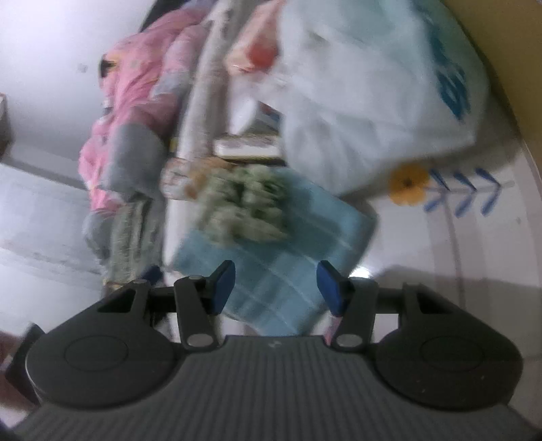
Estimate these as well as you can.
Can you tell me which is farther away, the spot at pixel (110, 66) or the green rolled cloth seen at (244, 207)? the spot at pixel (110, 66)
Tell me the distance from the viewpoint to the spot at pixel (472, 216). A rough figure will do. 13 cm
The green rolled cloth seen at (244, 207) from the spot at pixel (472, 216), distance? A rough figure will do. 17 cm
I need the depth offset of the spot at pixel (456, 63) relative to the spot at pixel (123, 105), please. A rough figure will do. -106 cm
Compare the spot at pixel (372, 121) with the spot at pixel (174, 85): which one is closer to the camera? the spot at pixel (372, 121)
